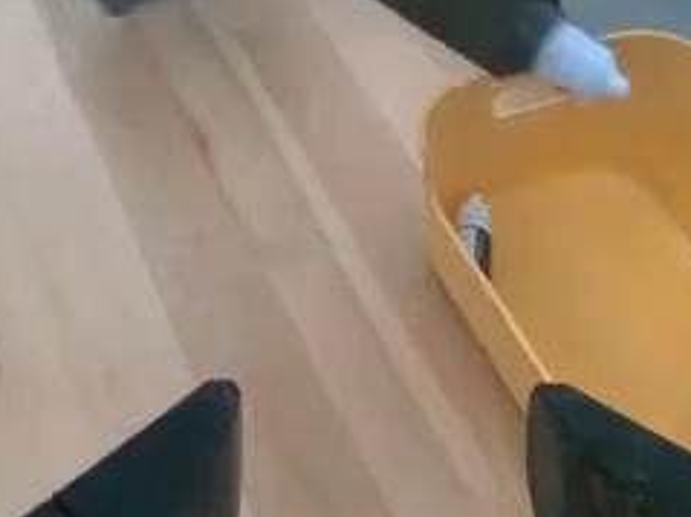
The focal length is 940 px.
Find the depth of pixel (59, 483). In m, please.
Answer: 0.356
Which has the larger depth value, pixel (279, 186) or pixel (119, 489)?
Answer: pixel (279, 186)
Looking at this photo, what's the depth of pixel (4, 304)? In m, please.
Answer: 0.401
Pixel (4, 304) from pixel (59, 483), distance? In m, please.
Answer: 0.089
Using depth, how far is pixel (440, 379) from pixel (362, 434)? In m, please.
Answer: 0.042
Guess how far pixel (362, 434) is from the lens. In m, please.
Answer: 0.378
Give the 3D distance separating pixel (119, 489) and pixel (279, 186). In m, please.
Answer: 0.380
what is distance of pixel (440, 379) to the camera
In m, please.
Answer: 0.396
